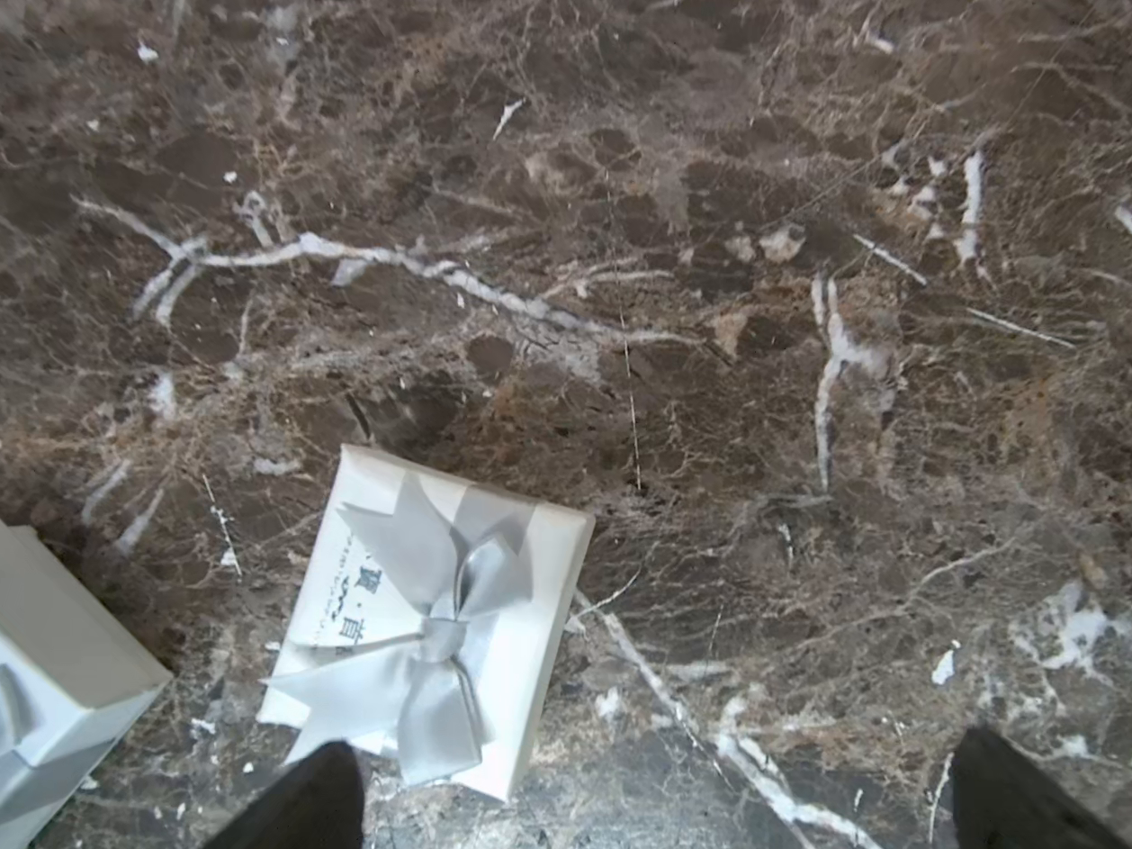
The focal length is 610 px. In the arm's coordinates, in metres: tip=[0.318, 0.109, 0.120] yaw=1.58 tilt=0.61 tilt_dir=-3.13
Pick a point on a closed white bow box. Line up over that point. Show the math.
Closed white bow box: at (47, 635)
Going straight down, the gripper lands at: (657, 637)
Gap right in the picture ≈ -0.178 m
Gap up in the picture ≈ 0.004 m
Picture right, in the arm's axes = (cos(yaw), sin(yaw)) = (cos(1.58), sin(1.58)) = (-0.009, 1.000)
Picture up, in the arm's axes = (-sin(yaw), cos(yaw)) = (-1.000, -0.009)
Move = gap right × picture right + gap up × picture up = -0.178 × (-0.009, 1.000) + 0.004 × (-1.000, -0.009) = (-0.002, -0.178) m
Goal = tip + move = (0.318, 0.109) + (-0.002, -0.178) = (0.316, -0.069) m
Length of the move = √((-0.002)² + (-0.178)²) = 0.178 m
Lined up before moving (within 0.02 m)? 0.178 ≥ 0.02, so no
